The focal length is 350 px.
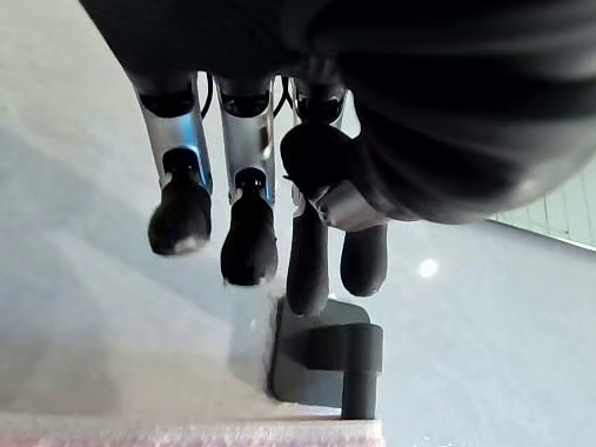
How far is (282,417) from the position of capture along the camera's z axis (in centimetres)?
17.2

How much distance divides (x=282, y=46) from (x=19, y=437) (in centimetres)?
14.5

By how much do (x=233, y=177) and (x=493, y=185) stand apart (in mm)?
98

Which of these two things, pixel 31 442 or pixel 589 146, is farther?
pixel 31 442

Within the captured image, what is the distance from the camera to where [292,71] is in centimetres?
7.4

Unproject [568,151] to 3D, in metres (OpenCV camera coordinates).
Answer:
(0.039, -0.010, 0.051)

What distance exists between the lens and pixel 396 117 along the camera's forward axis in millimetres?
57

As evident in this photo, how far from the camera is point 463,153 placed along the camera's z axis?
0.179 feet

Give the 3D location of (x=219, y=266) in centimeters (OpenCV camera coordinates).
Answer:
(-4.0, 2.2, 18.2)

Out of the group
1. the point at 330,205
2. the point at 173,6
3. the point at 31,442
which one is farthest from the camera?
the point at 31,442

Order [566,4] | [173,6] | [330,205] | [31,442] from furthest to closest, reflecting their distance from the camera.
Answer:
[31,442] > [330,205] > [173,6] > [566,4]

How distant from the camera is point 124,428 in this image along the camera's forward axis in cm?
12.2

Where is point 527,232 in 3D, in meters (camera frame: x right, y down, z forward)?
(0.185, 0.007, 0.286)

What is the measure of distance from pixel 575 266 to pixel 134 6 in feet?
1.180

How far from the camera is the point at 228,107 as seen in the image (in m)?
0.112

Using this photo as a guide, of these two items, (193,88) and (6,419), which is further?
(6,419)

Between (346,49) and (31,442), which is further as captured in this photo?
(31,442)

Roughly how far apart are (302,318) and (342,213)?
0.112 meters

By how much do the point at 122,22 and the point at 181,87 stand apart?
0.99 inches

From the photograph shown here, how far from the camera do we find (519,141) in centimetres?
5.0

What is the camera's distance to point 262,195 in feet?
0.427

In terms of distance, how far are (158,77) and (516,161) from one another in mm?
79

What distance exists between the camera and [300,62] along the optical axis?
6.9 centimetres
